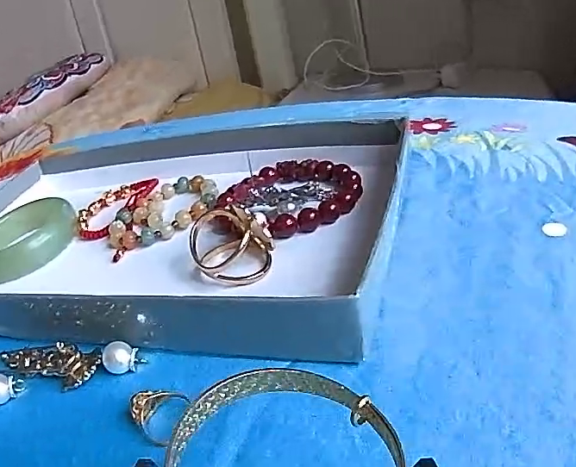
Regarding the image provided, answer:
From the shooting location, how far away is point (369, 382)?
18.3cm

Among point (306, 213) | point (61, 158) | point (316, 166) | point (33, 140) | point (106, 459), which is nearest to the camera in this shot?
point (106, 459)

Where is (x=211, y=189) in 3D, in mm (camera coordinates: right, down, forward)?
(-46, -27, 322)

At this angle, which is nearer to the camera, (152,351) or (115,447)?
(115,447)

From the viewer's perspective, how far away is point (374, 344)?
19.9cm

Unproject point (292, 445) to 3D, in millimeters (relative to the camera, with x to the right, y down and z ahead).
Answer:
(2, 69, 166)

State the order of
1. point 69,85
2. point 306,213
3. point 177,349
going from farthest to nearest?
point 69,85, point 306,213, point 177,349

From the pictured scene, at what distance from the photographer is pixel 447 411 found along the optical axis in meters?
0.165

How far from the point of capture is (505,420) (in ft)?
0.515

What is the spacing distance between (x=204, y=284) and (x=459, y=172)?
0.545 ft

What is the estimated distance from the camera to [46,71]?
1.047 meters

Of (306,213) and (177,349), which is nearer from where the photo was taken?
(177,349)

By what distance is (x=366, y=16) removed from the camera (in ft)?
3.498

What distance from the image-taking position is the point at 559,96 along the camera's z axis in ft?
3.167

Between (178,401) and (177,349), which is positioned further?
(177,349)

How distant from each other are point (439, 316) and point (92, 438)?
0.145 meters

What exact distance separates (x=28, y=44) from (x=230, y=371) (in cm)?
141.3

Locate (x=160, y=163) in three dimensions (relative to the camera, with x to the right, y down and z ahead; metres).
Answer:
(-0.089, -0.052, 0.371)

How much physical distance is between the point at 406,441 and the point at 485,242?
12.1 centimetres

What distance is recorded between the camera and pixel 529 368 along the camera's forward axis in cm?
17.4

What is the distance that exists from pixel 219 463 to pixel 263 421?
0.072 ft

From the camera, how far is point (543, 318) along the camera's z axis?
0.194 metres

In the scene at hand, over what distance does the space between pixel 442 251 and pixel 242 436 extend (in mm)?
130
